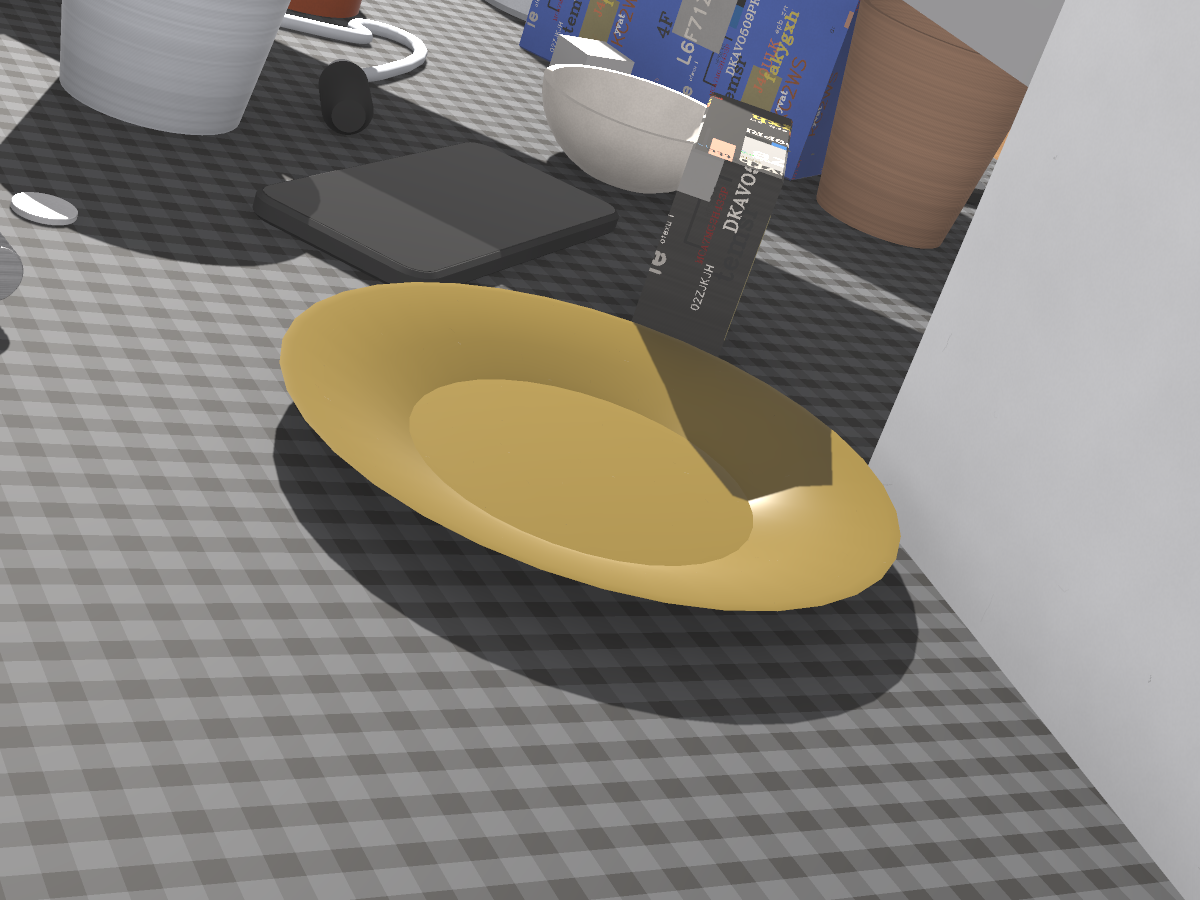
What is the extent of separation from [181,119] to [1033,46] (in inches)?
11.12

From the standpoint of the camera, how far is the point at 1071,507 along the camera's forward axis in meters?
0.455

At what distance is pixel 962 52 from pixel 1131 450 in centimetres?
34.4

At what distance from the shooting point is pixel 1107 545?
0.441 meters

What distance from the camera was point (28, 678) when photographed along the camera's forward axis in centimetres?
34.6

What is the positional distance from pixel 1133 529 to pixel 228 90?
350 mm

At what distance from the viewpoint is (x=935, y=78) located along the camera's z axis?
0.750m

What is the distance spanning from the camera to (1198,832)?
40.2 centimetres

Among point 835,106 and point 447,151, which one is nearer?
point 447,151

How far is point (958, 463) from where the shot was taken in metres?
0.500

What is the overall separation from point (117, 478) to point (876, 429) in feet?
0.860

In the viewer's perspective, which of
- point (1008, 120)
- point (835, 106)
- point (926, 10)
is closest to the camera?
point (926, 10)

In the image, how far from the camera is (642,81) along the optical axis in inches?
30.49

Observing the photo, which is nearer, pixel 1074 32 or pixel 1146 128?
pixel 1146 128

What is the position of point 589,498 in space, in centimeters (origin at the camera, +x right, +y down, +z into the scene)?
(-0.3, 1.2, 47.6)

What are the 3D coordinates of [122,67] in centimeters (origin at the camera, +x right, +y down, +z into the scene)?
(-15.8, -12.7, 61.6)

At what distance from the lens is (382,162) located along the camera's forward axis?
64.7 centimetres
